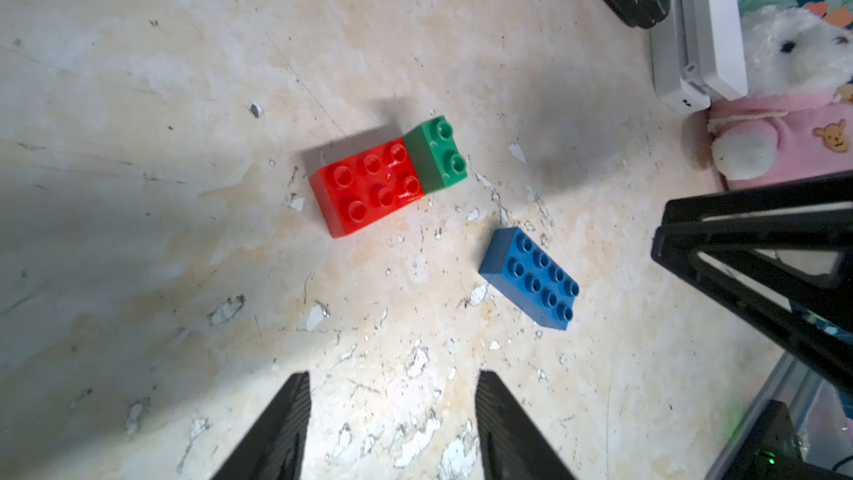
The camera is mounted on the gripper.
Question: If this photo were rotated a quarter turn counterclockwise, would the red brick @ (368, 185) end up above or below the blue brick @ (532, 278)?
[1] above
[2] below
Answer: 2

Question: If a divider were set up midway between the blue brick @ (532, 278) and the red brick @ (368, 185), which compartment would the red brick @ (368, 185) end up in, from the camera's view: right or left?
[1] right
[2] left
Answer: 2

